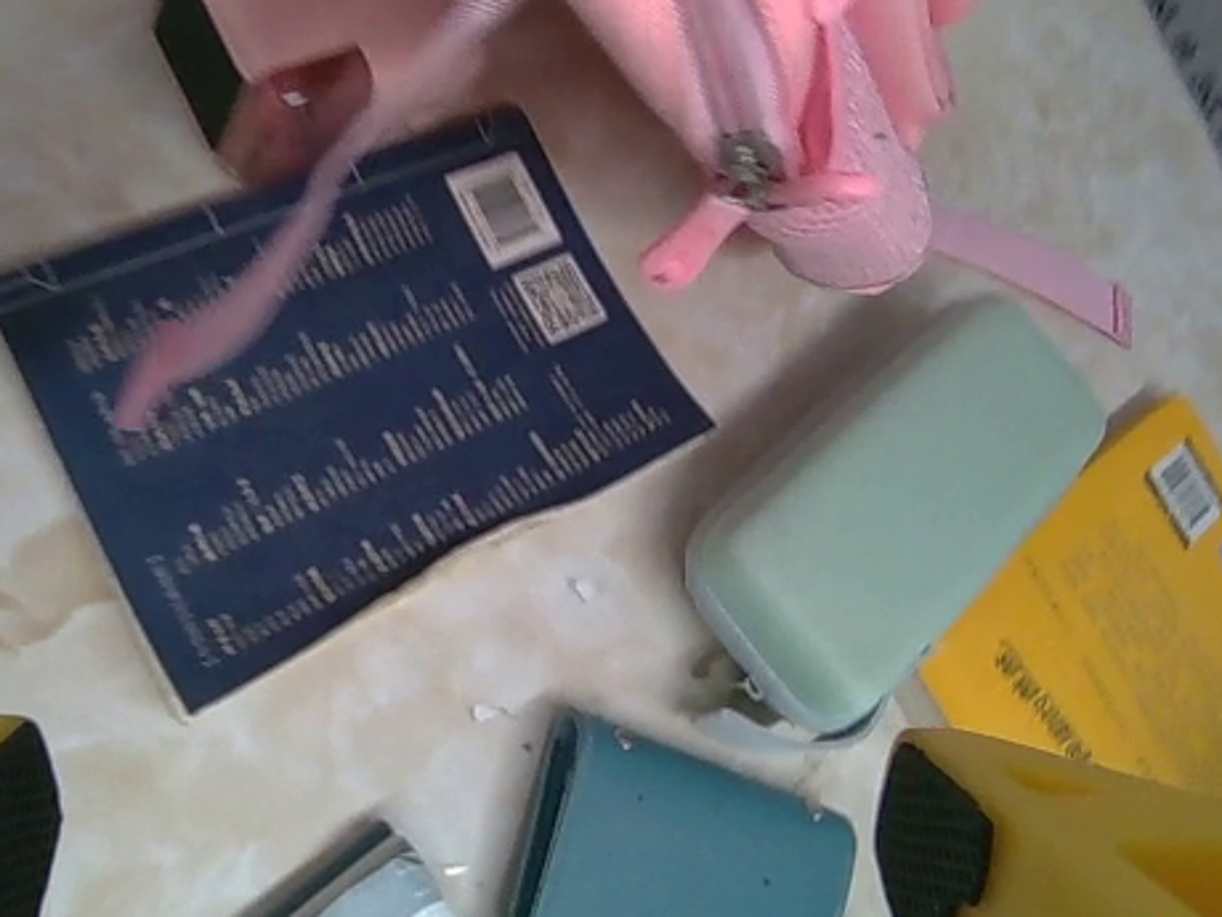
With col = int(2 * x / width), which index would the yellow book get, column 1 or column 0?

column 1

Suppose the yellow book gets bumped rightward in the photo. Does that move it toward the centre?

no

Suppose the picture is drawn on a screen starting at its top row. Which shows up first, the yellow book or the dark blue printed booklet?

the dark blue printed booklet

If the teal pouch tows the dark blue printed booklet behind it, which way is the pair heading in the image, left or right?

right

